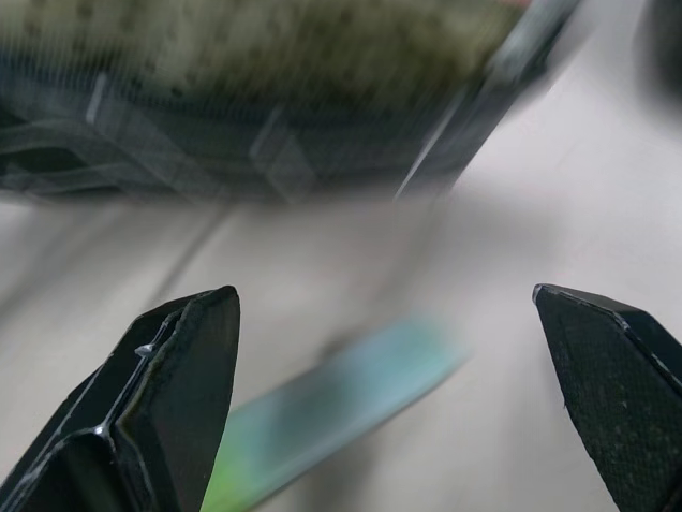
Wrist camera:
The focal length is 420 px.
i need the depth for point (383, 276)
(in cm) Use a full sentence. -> Measured from the camera, point (383, 276) is 16.4 centimeters away.
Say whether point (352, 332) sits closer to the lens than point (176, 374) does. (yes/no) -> no
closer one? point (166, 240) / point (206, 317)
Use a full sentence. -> For point (166, 240) versus point (206, 317), closer to the camera is point (206, 317).
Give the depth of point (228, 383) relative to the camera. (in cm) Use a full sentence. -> Point (228, 383) has a depth from the camera of 8.8 centimeters.
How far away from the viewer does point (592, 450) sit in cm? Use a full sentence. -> Point (592, 450) has a depth from the camera of 7.8 centimeters.
